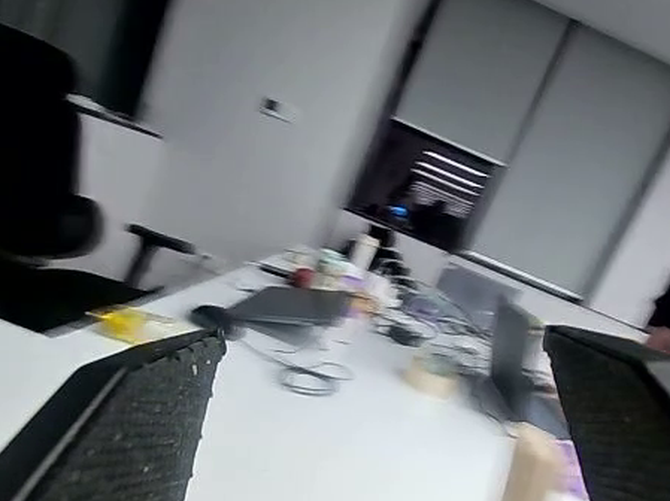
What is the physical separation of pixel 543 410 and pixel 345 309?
1.760ft

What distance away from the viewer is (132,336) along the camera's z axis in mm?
631

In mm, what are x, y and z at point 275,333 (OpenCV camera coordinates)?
(-117, 164, 888)

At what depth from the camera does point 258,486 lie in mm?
435

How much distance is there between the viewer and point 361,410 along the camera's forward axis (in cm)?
69.1

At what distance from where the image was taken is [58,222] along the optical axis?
1465 millimetres

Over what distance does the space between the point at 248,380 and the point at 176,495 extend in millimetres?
604

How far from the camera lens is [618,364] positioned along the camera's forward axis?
66 mm

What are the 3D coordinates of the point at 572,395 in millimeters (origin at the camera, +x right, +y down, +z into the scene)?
(44, 27, 79)

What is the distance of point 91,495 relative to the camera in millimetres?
56

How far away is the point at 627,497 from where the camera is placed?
60mm

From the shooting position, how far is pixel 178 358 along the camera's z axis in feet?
0.259

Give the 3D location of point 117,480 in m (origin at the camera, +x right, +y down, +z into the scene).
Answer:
(-0.030, 0.032, 0.061)

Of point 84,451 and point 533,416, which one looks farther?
point 533,416

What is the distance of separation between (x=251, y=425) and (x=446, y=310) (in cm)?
111.4

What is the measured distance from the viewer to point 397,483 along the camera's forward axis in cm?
52.3

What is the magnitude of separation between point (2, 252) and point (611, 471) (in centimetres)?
131.3

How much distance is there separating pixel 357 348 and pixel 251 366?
0.333m

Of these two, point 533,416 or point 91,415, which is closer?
point 91,415
